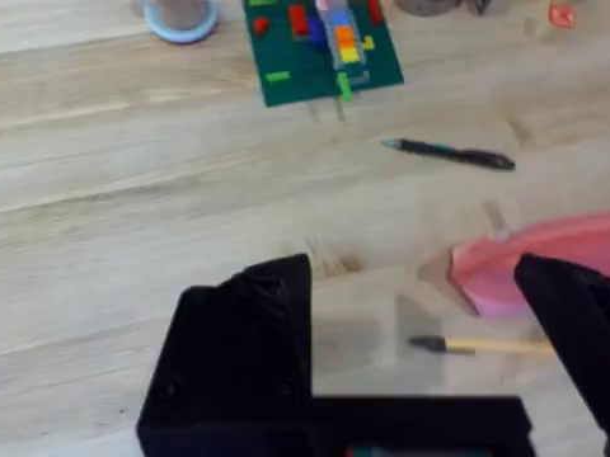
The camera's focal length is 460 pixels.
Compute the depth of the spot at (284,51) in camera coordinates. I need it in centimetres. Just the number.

52.7

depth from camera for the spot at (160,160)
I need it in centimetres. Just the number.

48.7

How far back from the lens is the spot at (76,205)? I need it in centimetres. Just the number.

47.0

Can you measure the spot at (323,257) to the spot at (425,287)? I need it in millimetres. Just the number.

107

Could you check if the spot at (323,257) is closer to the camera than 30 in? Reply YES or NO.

YES

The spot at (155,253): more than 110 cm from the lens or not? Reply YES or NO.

NO

